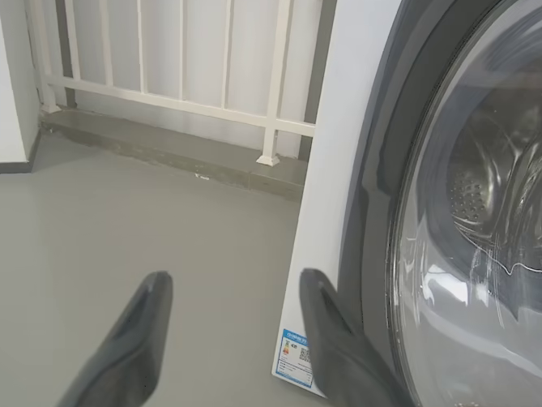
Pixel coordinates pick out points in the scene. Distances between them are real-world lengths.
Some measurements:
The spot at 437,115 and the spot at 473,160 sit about 82 millimeters from each other.
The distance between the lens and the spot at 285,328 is 662 millimeters.
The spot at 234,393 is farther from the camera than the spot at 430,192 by 135 millimeters.
